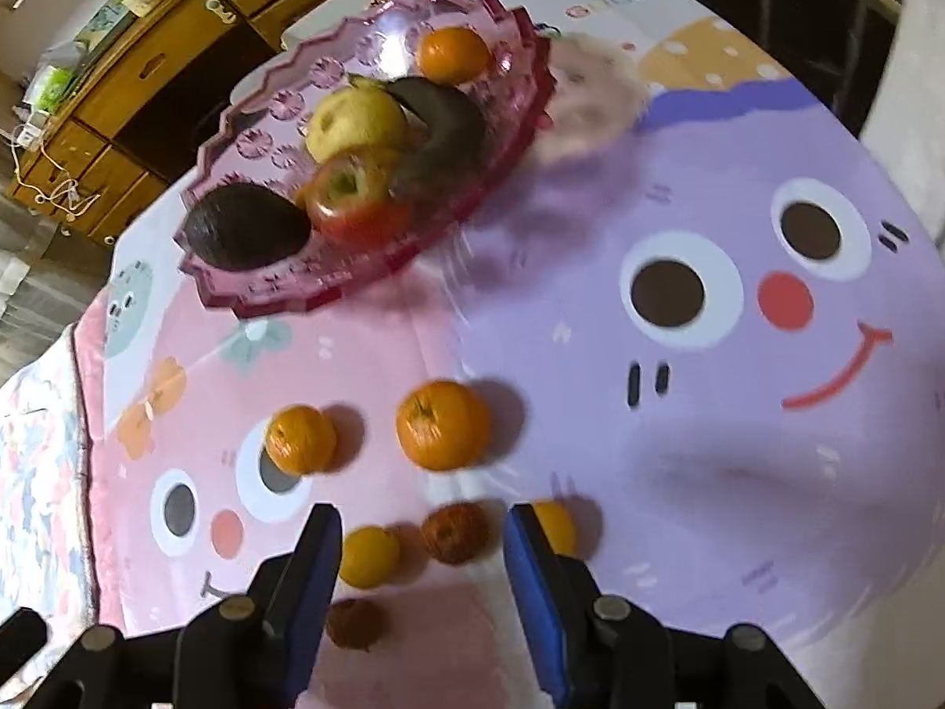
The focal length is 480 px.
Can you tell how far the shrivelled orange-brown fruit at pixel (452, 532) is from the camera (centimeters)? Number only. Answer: 21.0
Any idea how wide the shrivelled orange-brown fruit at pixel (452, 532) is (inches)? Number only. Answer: 1.2
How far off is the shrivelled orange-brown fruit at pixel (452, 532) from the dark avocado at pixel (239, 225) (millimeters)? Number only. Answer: 198
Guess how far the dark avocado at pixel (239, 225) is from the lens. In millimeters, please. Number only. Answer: 244
